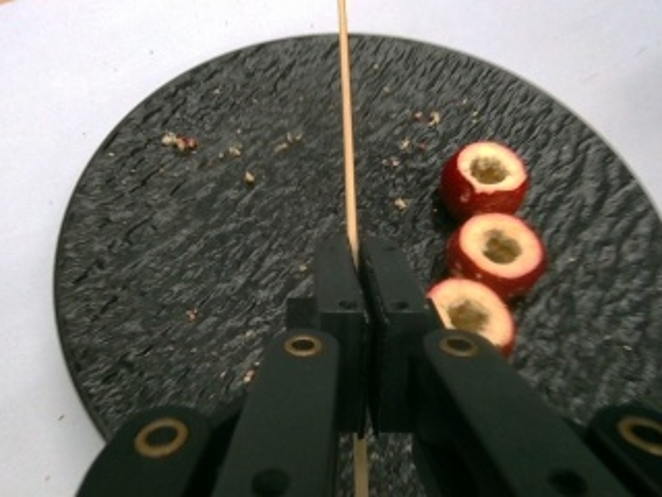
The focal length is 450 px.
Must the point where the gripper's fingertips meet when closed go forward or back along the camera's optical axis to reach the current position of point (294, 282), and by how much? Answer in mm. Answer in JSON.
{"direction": "forward", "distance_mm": 41}

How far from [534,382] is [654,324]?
43 millimetres

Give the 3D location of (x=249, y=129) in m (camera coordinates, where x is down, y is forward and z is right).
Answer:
(-0.050, 0.186, -0.034)

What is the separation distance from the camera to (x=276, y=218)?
0.553 ft

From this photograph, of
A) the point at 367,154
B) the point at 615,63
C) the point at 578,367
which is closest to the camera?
the point at 578,367

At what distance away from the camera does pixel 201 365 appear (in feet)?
0.43

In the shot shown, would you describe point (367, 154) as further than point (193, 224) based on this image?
Yes

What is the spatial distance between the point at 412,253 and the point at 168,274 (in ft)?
0.28

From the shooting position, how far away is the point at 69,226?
0.14 metres

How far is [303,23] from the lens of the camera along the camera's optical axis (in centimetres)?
25.1

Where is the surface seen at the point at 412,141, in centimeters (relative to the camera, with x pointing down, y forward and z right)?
(-4.6, 19.4, 3.5)

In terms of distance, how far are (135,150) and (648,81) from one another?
0.26 meters

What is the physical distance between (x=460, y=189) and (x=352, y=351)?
0.10 meters

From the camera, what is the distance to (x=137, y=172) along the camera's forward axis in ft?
0.54

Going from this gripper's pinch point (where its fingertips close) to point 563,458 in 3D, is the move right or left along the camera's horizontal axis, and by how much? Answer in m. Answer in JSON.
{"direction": "right", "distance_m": 0.022}

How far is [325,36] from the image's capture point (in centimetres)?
21.0

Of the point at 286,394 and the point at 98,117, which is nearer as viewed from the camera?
the point at 286,394

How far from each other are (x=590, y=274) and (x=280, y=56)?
15.4cm

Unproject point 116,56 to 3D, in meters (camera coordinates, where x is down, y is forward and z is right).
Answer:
(-0.099, 0.225, -0.110)

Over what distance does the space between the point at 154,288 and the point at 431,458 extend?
10.4 centimetres

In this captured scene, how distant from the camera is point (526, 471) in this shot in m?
0.05

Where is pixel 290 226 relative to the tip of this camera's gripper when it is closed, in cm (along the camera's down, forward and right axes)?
(-1.6, 5.4, -1.9)

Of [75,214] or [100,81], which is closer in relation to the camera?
[75,214]

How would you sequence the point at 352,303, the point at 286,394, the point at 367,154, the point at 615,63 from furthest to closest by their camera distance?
the point at 615,63
the point at 367,154
the point at 352,303
the point at 286,394

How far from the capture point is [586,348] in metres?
0.14

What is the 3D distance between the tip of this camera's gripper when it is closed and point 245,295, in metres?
0.05

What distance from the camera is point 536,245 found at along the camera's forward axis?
147 mm
